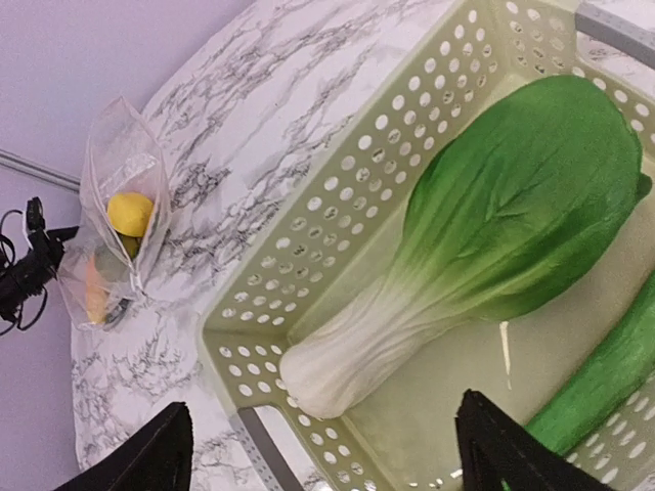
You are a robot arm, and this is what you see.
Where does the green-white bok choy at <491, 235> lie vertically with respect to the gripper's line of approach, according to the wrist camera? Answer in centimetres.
Offset is 2.8 centimeters up.
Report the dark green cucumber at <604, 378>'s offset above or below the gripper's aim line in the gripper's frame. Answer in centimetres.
The gripper should go 2.6 centimeters down.
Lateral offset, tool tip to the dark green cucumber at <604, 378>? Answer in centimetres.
13.8 centimeters right, approximately.
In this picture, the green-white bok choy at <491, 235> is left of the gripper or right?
Pretty sure it's right.
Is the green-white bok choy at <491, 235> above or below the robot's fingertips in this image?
In the image, the green-white bok choy at <491, 235> is above the robot's fingertips.
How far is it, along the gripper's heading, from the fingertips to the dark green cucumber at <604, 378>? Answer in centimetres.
That'd be 2.0 centimeters.
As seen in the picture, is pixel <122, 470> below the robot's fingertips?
Yes.
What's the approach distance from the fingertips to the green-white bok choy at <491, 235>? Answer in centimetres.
It's 6.7 centimeters.
